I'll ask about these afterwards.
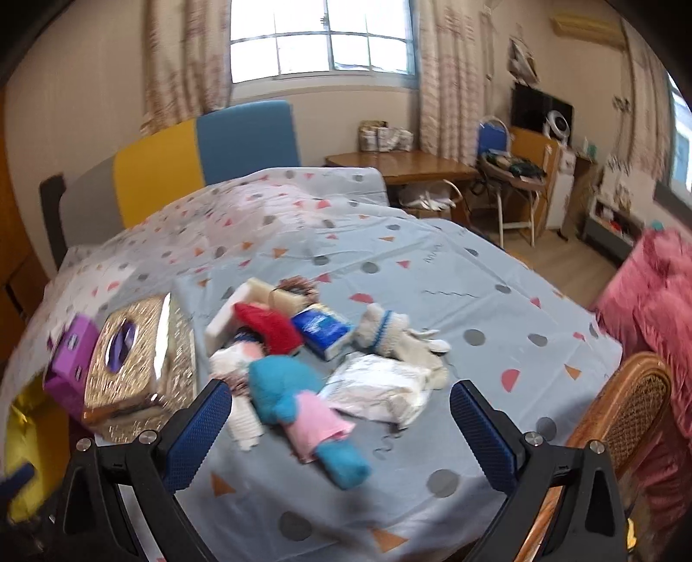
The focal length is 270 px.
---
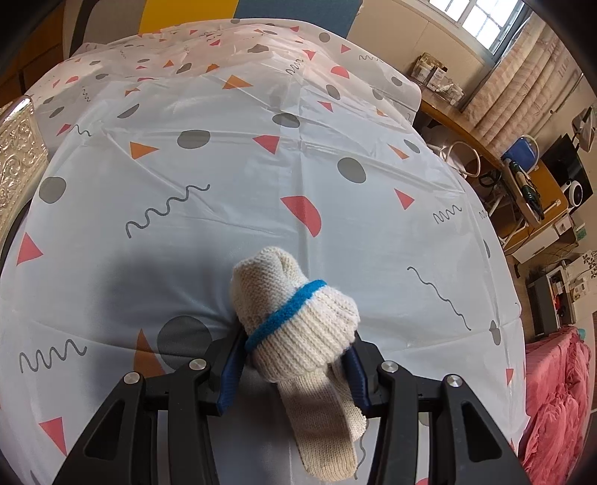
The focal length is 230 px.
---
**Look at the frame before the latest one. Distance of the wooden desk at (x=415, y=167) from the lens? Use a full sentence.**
The z-distance from the camera to the wooden desk at (x=415, y=167) is 95.6 cm.

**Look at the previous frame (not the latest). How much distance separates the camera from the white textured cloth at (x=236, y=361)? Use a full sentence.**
From where the picture was taken, the white textured cloth at (x=236, y=361) is about 25.7 cm away.

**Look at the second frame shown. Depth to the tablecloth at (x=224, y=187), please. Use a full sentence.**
The estimated depth of the tablecloth at (x=224, y=187) from the camera is 15.8 cm.

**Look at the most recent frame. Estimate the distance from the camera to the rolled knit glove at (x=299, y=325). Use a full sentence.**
The distance from the camera to the rolled knit glove at (x=299, y=325) is 8.2 cm.

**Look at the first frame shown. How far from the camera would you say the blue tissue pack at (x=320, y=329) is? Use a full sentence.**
Relative to the camera, the blue tissue pack at (x=320, y=329) sits at a depth of 32.6 cm.

